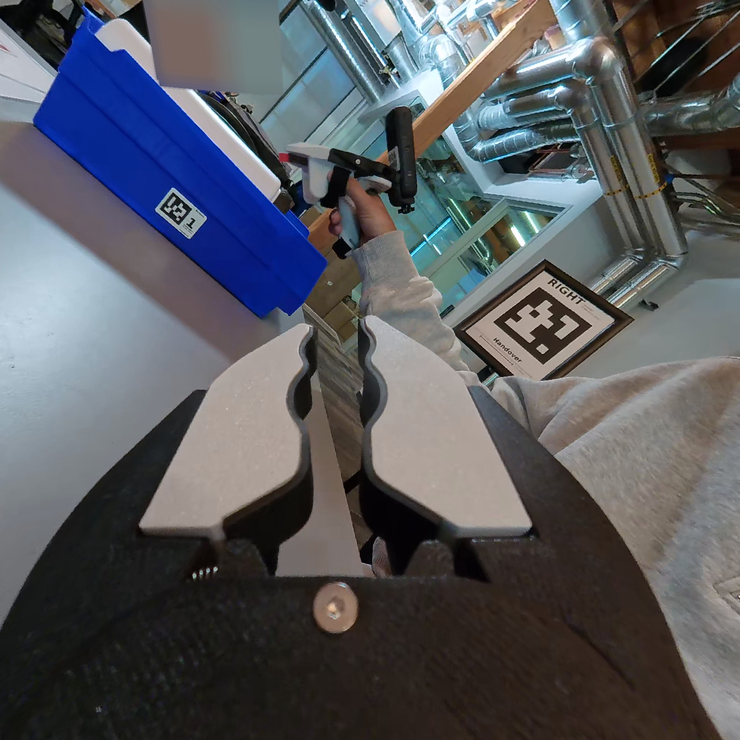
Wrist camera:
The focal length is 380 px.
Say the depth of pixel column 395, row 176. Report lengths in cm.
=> 49.1 cm
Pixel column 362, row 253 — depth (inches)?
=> 19.0 in
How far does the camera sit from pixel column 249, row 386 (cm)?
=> 9.3 cm
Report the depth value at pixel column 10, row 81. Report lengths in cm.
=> 31.3 cm
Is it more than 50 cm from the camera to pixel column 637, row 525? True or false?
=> false
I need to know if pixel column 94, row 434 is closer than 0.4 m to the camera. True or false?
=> true
